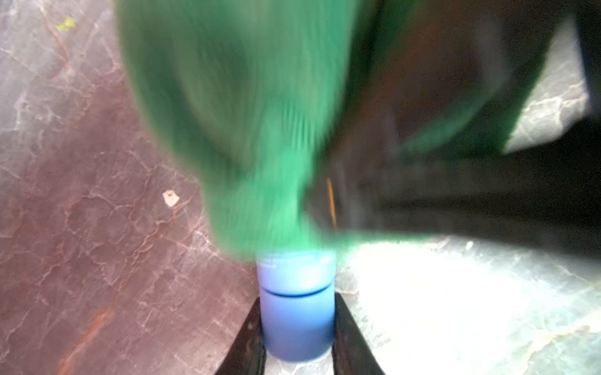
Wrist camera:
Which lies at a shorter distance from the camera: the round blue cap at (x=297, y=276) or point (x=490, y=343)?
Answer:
round blue cap at (x=297, y=276)
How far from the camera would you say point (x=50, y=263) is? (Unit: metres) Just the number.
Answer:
0.102
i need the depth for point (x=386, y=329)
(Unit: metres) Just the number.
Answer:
0.099
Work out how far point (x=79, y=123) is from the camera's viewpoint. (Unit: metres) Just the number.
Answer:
0.096
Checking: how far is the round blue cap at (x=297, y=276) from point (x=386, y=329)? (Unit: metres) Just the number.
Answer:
0.063
